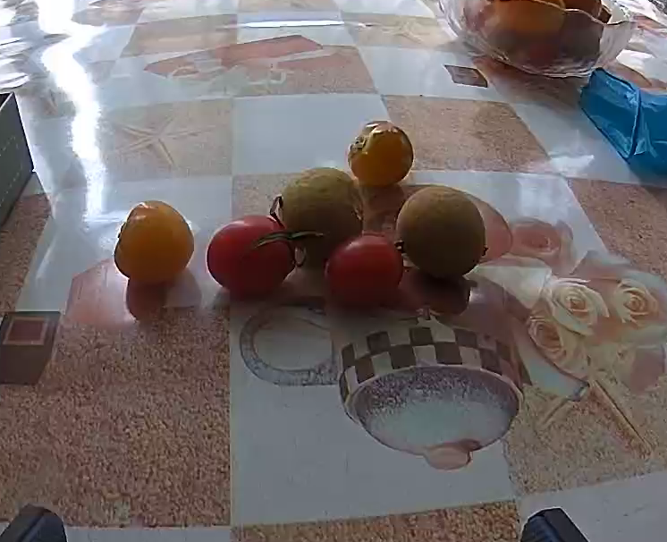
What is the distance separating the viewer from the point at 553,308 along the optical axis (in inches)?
6.27

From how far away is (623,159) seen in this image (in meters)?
0.233

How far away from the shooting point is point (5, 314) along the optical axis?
14.4 centimetres

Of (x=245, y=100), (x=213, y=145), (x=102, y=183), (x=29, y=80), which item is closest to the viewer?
(x=102, y=183)

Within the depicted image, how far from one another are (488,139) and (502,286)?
0.090m

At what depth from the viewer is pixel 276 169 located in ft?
0.656

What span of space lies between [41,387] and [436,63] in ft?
0.822

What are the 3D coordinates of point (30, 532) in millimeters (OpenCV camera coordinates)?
(-58, 48, 85)

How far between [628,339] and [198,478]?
0.429 ft

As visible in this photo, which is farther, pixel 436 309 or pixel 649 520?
pixel 436 309

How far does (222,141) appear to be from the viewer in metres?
0.213

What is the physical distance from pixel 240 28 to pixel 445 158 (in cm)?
17.1

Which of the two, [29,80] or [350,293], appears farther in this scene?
[29,80]

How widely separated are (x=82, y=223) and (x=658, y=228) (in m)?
0.218

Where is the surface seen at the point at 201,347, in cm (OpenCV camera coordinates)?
(-3.4, 2.0, 14.0)

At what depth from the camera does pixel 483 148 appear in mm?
222

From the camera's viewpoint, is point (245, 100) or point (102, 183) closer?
point (102, 183)

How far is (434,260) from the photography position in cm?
15.4

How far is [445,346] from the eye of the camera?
146mm

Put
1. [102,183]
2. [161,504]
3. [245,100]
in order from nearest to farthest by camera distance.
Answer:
[161,504] < [102,183] < [245,100]

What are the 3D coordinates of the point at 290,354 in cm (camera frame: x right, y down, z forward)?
(-1.1, 2.1, 14.1)

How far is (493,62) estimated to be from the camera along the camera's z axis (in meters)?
0.298
